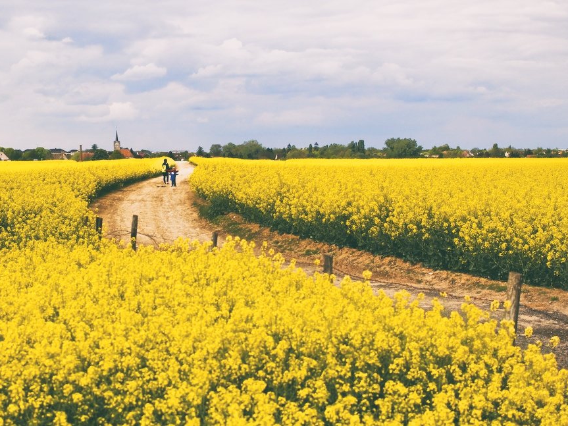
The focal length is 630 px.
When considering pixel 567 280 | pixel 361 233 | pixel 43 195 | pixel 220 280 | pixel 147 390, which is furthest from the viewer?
pixel 43 195

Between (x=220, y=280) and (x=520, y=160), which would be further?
(x=520, y=160)

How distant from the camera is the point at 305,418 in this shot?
238 inches

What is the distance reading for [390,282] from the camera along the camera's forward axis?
1897 cm

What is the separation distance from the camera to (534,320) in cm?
1441

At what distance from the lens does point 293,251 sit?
911 inches

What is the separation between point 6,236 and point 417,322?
1404cm

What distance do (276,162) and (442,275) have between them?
1371 inches

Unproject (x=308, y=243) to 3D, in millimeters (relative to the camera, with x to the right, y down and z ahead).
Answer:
(903, 1126, 23283)

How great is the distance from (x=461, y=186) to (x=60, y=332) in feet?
64.4

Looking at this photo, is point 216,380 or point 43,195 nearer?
point 216,380

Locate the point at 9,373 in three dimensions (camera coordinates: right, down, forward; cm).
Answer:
(-291, 170, 656)

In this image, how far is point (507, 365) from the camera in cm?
765

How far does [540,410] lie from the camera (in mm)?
6791

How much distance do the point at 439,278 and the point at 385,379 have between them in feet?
37.0

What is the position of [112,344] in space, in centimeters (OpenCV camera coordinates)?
(-200, 154, 728)

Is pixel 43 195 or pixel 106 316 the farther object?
pixel 43 195

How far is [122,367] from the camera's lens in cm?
695

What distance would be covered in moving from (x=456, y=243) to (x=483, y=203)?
8.29 ft

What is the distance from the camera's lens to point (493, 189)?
23815 millimetres

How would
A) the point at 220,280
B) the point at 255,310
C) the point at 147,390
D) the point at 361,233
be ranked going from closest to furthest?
the point at 147,390 → the point at 255,310 → the point at 220,280 → the point at 361,233

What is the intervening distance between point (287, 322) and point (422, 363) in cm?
172

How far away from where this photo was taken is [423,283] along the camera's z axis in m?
18.5
